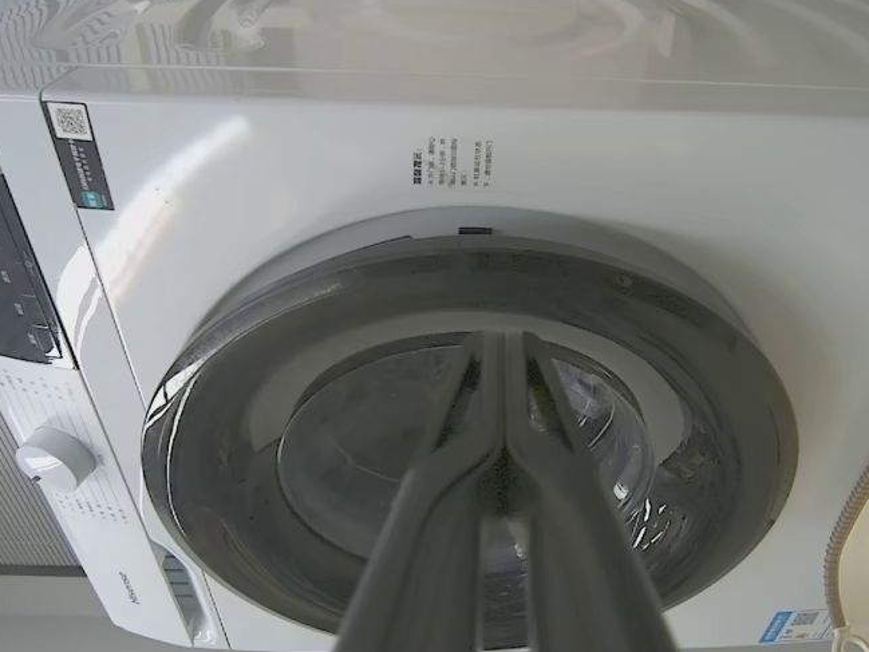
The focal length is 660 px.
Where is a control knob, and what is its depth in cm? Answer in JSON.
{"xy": [56, 455], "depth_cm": 48.2}
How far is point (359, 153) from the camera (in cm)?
36.5
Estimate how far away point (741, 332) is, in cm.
37.3
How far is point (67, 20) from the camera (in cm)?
45.6
